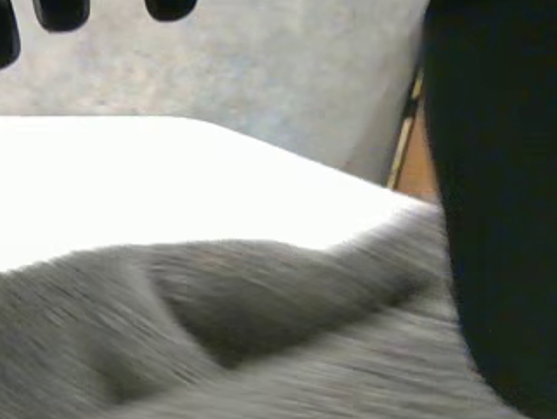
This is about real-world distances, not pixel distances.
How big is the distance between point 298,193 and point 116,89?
0.33 meters

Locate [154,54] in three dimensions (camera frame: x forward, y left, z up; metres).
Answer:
(0.902, 0.166, 0.206)

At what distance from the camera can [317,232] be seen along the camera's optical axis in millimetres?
575

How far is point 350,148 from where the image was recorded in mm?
1294

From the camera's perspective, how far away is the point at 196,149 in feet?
2.58

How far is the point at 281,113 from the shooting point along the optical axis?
3.683 feet

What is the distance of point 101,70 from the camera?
2.784 ft

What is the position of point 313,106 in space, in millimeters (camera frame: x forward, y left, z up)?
(1177, -56, 173)

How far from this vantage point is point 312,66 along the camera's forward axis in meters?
1.14

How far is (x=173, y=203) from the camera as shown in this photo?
586 millimetres

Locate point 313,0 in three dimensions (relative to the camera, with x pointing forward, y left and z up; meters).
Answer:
(1.089, -0.051, 0.323)

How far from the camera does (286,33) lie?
1067 millimetres

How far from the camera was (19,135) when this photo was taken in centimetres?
71.1
